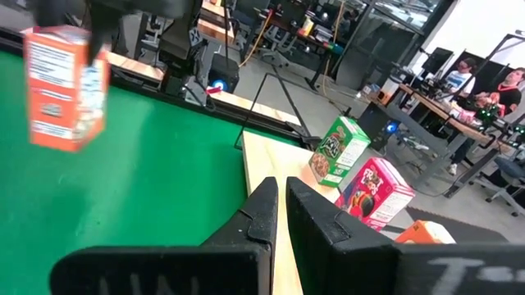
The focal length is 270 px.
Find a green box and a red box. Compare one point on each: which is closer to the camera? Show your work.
Green box: pixel (345, 142), depth ~ 47.9 cm
Red box: pixel (378, 193), depth ~ 38.3 cm
Compare the depths: 38.3 < 47.9
Closer: red box
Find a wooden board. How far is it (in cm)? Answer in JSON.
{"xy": [276, 159], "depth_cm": 53.6}
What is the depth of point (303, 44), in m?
4.526
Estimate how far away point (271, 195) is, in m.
0.087
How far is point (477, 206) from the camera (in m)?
3.175
